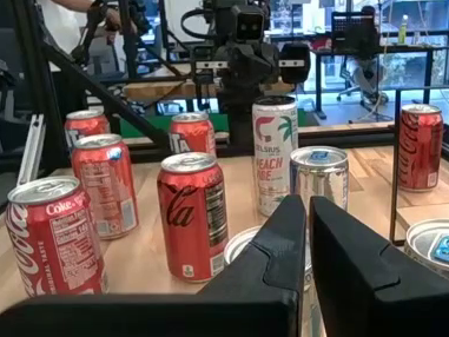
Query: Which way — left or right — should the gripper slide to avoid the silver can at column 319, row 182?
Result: Left.
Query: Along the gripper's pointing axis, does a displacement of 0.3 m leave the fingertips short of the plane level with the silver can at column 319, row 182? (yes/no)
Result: No.
